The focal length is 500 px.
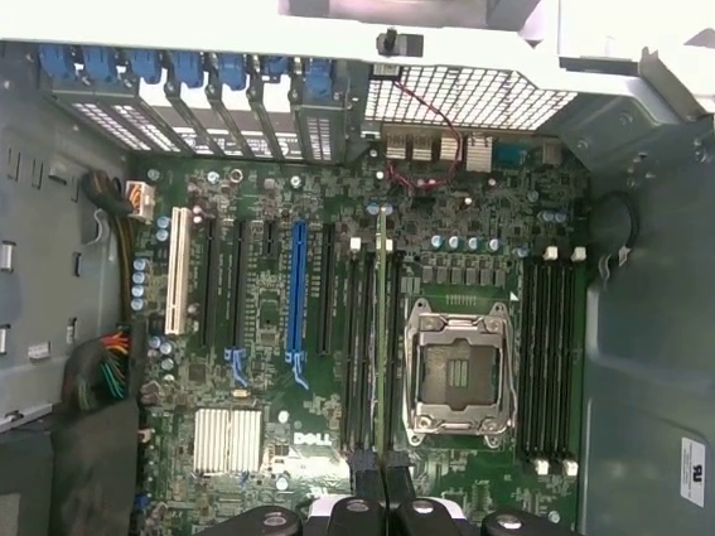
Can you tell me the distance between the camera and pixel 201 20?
0.205 metres

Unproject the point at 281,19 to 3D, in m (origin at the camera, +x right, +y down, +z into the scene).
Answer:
(-0.031, -0.103, 0.208)

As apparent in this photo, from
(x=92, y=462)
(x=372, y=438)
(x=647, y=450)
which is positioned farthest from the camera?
(x=372, y=438)

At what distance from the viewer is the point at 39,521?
221mm

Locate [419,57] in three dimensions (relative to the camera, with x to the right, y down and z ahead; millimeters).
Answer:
(26, -89, 211)

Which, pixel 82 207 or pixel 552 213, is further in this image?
pixel 552 213

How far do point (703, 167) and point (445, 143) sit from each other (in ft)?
0.483

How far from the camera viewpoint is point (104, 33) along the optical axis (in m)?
0.203

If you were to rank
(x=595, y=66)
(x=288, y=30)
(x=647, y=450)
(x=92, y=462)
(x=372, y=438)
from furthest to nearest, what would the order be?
(x=372, y=438) → (x=647, y=450) → (x=92, y=462) → (x=595, y=66) → (x=288, y=30)

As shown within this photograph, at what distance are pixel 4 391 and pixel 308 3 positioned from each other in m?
0.313

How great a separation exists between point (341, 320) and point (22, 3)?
0.800ft

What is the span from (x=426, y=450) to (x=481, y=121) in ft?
0.744

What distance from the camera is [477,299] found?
1.173 feet

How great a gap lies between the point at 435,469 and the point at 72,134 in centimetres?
31.5

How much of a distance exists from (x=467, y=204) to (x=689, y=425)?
18.9 centimetres

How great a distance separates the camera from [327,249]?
1.157ft

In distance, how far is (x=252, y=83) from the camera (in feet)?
0.813

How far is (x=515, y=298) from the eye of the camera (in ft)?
1.178

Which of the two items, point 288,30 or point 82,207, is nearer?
point 288,30

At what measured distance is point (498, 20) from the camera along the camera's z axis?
377 mm

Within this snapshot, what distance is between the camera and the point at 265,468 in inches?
13.52

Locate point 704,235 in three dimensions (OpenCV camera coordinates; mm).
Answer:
(169, -16, 241)

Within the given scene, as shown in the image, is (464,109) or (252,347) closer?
(464,109)
